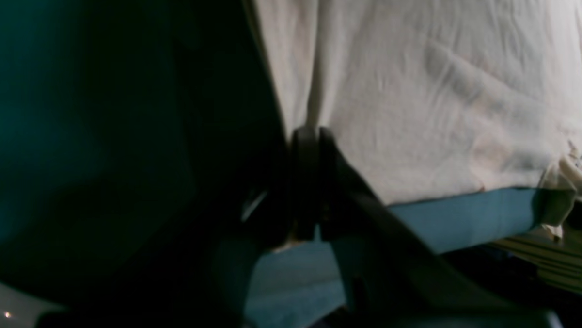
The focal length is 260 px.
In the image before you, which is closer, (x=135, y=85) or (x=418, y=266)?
(x=418, y=266)

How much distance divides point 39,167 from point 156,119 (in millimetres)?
30

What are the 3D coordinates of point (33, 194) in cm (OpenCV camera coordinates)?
(-6.6, 0.8, 6.9)

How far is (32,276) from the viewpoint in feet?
0.232

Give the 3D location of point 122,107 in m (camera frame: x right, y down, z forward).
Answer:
(-0.048, -0.016, 0.078)

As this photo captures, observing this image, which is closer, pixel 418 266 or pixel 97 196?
pixel 418 266

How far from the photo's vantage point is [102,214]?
0.257ft

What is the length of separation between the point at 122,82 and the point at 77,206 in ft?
0.121

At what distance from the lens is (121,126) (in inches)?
3.08

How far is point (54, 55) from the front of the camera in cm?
6.8

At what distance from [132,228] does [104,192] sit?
0.044 feet

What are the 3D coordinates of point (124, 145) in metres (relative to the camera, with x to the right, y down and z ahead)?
(-0.049, -0.005, 0.079)

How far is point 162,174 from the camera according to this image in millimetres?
86

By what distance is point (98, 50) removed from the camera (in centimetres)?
7.3

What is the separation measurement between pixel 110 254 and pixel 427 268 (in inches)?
3.44

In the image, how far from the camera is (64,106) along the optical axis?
7.0cm

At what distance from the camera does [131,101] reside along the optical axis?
79 millimetres

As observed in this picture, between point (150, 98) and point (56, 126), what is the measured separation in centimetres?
2.4

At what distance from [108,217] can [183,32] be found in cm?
6.1

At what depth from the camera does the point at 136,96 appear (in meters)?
0.079
